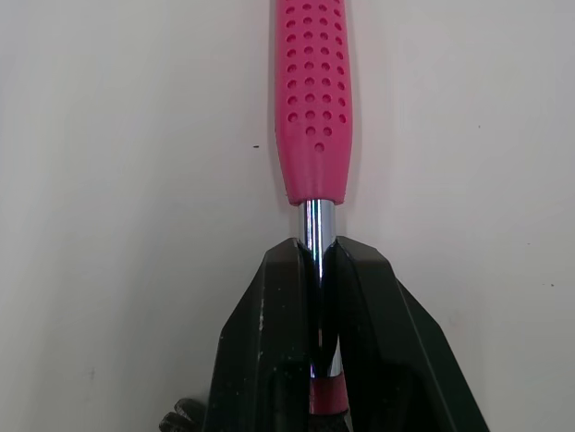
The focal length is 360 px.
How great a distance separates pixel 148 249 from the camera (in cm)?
10.2

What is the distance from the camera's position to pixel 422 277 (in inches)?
3.95

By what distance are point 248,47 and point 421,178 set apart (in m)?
0.068

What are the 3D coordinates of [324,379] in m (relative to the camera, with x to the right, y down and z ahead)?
(0.009, 0.038, 0.084)

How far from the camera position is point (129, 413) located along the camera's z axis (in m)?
0.093

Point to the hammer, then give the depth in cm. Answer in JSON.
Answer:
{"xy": [311, 98], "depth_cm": 9.8}

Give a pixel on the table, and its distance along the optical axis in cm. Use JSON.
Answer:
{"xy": [132, 180], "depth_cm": 10.6}

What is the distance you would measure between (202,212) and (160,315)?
1.21 inches

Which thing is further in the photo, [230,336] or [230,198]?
[230,198]

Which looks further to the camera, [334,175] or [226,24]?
[226,24]

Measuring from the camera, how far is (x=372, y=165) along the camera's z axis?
0.108m

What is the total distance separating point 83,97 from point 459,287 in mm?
124

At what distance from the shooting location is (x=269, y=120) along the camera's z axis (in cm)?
11.1

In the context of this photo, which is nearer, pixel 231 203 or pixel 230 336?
pixel 230 336

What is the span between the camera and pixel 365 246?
0.088 metres

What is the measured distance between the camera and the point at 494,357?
95mm

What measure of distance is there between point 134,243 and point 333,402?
0.221 feet

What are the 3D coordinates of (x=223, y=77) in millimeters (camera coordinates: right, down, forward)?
(-20, -43, 113)

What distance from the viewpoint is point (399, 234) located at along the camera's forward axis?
0.338 ft
